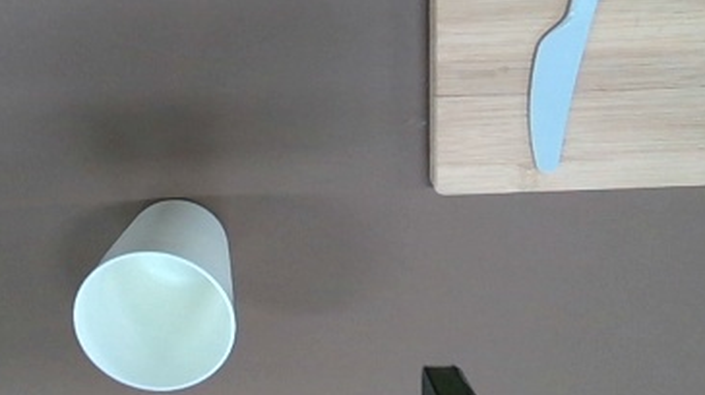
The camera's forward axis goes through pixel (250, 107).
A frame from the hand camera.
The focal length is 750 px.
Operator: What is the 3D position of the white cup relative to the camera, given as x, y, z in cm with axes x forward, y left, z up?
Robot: (40.4, 5.2, -10.9)
